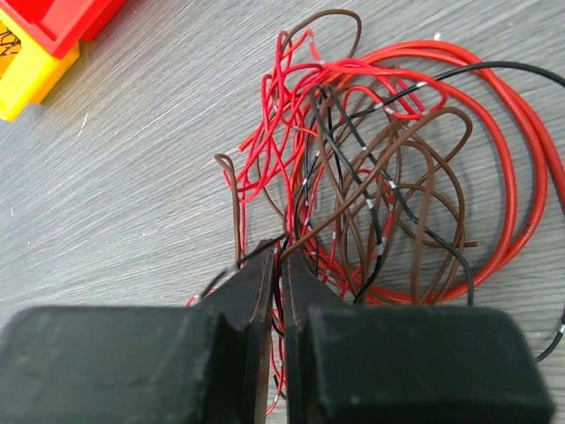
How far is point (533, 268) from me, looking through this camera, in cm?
11.9cm

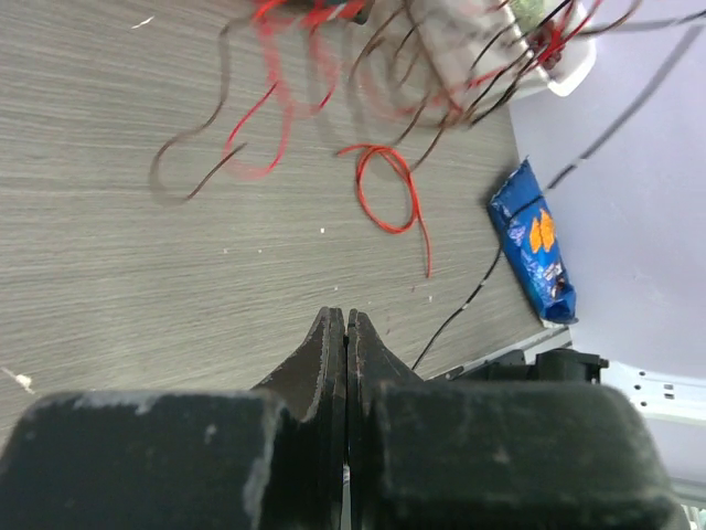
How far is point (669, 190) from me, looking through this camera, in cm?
70.3cm

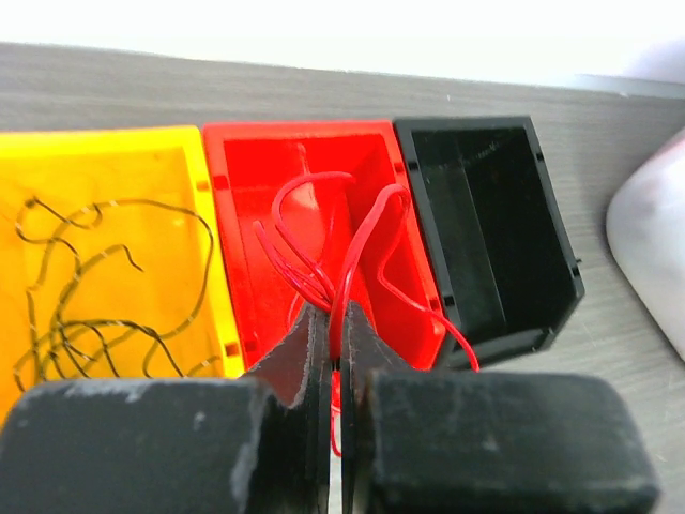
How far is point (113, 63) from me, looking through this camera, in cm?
30.3cm

